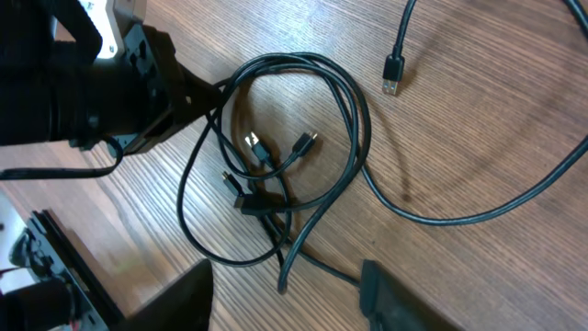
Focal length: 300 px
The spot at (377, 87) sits 27 centimetres from the camera.
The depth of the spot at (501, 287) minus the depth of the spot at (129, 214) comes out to -16 centimetres.
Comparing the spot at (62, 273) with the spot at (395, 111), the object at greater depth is the spot at (62, 273).
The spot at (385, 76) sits 25 centimetres from the camera.
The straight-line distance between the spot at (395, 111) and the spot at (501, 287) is 16 centimetres.
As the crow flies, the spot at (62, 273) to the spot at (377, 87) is 47 centimetres.
